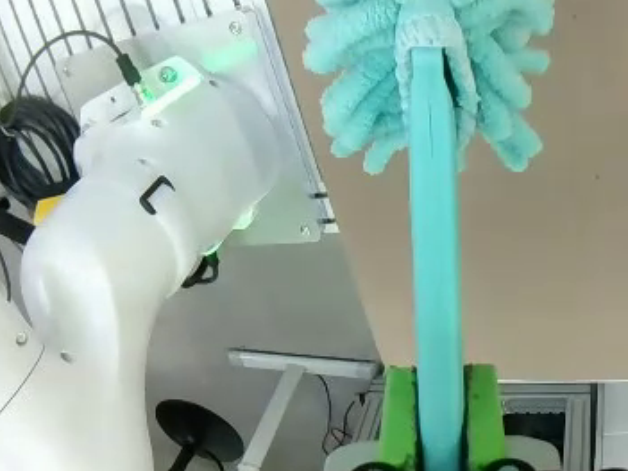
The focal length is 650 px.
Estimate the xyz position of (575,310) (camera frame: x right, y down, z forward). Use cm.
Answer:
(18.3, 5.4, 42.7)

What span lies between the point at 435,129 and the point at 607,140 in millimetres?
273

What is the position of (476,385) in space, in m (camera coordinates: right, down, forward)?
(0.034, 0.032, 0.130)

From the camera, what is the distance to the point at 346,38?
130mm

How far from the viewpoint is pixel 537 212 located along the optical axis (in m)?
0.392

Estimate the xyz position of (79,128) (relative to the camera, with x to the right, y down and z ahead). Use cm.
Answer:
(-26.1, -11.5, 67.7)

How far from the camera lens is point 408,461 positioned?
0.112m

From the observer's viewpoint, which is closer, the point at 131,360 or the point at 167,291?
the point at 131,360

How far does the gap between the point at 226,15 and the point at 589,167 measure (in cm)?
33.4

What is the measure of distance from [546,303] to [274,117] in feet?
0.952

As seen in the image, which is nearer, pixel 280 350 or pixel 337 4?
pixel 337 4

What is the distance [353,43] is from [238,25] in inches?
17.10

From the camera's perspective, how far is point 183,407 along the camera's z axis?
92.59 inches

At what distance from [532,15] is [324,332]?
5.879 feet

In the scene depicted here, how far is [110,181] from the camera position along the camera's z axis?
1.520ft

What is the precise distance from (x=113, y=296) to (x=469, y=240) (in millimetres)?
241

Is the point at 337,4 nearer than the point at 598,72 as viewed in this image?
Yes

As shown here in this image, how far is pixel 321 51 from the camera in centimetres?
13.5

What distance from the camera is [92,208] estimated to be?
44.1cm

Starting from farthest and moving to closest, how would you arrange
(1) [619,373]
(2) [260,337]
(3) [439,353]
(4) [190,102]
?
(2) [260,337]
(4) [190,102]
(1) [619,373]
(3) [439,353]

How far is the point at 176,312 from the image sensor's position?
2081 millimetres

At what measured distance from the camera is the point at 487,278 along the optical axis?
17.21 inches

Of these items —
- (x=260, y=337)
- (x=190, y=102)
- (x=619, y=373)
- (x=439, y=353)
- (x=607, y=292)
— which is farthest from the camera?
(x=260, y=337)
